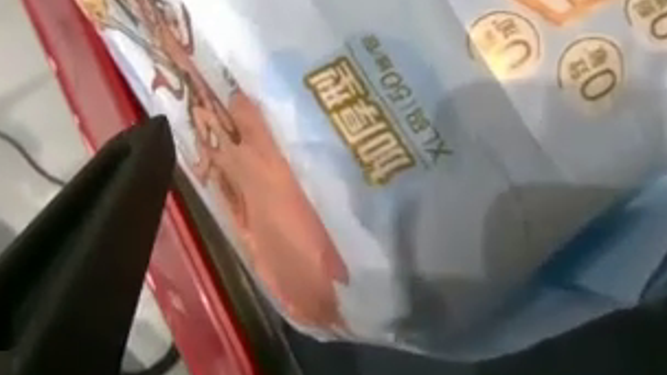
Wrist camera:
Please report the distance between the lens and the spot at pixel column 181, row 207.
20.4 centimetres
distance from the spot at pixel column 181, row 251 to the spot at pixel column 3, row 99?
105.1 centimetres
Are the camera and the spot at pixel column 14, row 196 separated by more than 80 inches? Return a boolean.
false
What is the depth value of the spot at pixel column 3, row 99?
113.7 centimetres
